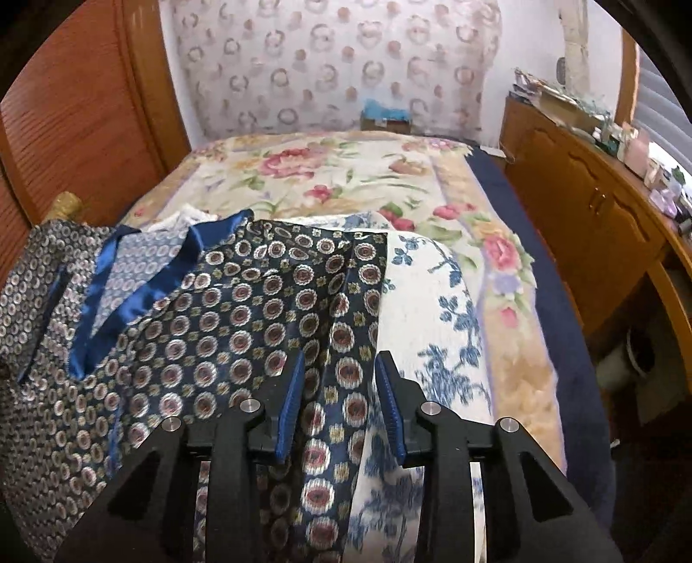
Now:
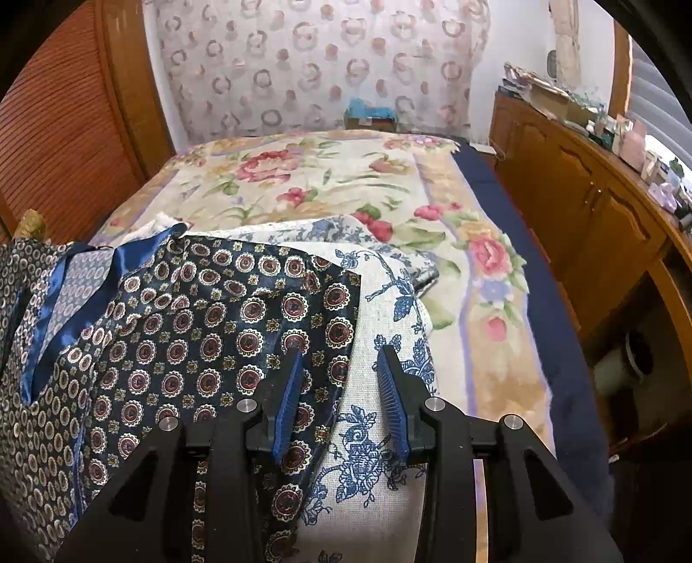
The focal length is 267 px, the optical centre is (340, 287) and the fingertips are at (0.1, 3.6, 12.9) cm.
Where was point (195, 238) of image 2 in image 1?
[274, 222]
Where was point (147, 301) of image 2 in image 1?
[231, 274]
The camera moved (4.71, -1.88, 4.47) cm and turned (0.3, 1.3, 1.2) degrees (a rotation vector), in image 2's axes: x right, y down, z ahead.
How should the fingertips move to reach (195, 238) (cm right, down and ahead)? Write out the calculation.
Same point in image 1: (274, 222)
Lens distortion: too large to triangulate
Estimated depth ≈ 18.3 cm
Right of the camera ≈ -11.2 cm
Down from the camera ≈ -3.8 cm
From the fingertips = (right, down, depth) - fingertips = (-11.2, -3.8, 18.3) - (0.1, 3.6, 12.9) = (-11.3, -7.4, 5.4) cm
Between the fingers? no
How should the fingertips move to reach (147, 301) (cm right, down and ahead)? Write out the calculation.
Same point in image 1: (231, 274)
Lens distortion: too large to triangulate
Estimated depth ≈ 14.9 cm
Right of the camera ≈ -13.3 cm
Down from the camera ≈ 1.0 cm
From the fingertips = (right, down, depth) - fingertips = (-13.3, 1.0, 14.9) - (0.1, 3.6, 12.9) = (-13.4, -2.6, 2.0) cm
Between the fingers? no
